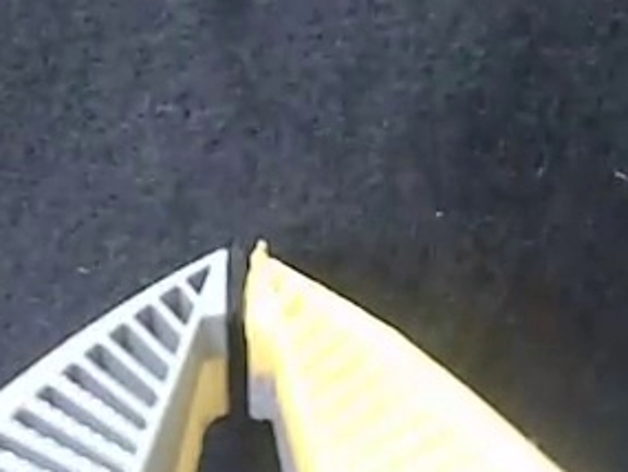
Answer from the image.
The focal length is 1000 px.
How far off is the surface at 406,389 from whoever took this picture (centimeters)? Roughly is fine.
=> 10 centimeters
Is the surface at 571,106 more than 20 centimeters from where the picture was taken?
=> no
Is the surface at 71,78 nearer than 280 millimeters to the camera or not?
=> yes
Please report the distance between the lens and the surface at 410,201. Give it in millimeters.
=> 147 millimeters
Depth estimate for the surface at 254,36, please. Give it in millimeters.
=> 148 millimeters
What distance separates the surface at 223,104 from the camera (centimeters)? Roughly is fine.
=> 15 centimeters
